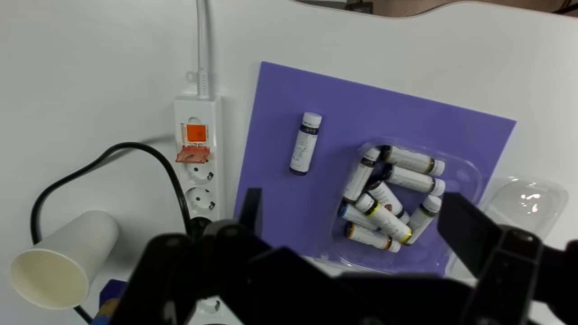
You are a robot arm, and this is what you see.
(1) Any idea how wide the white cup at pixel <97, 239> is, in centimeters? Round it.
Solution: 8
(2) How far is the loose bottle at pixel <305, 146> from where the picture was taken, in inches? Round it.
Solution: 16
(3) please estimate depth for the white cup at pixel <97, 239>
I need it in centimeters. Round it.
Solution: 43
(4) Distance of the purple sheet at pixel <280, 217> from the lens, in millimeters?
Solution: 474
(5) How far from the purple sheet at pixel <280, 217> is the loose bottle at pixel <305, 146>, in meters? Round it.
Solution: 0.12
